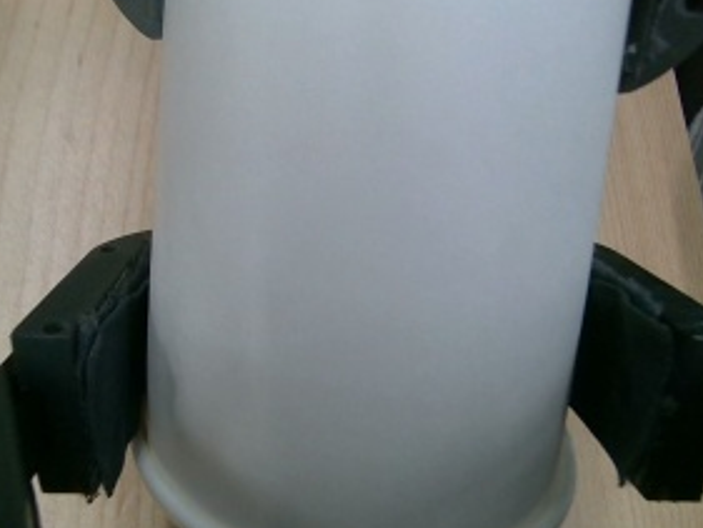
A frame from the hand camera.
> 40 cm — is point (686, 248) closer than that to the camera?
yes
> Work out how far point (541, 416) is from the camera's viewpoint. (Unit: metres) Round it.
0.07 m
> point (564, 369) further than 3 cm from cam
yes
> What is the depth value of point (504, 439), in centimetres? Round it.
7 cm
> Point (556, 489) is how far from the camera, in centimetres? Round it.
8 cm
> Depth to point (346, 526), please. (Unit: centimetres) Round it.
7 cm
